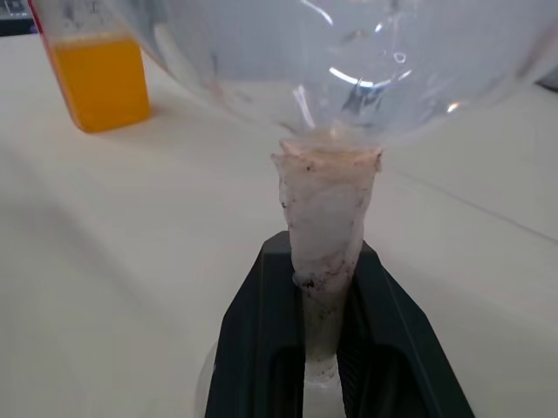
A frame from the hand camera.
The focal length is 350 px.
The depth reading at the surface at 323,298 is 7 cm.
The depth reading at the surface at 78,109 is 25 cm.
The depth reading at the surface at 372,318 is 6 cm.
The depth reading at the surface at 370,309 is 6 cm.
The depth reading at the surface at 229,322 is 6 cm.
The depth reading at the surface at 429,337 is 6 cm.
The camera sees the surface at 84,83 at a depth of 24 cm.
